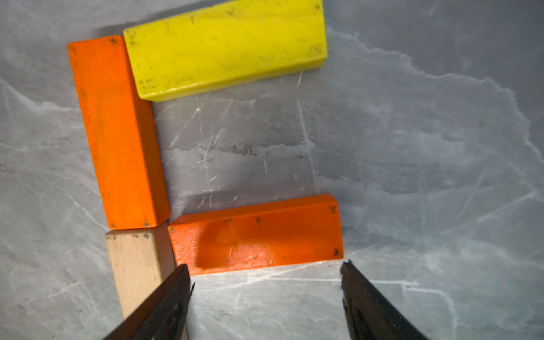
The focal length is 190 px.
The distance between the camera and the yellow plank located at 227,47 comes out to 0.085 m.
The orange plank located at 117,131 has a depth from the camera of 0.096 m.
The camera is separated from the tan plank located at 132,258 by 0.107 m.
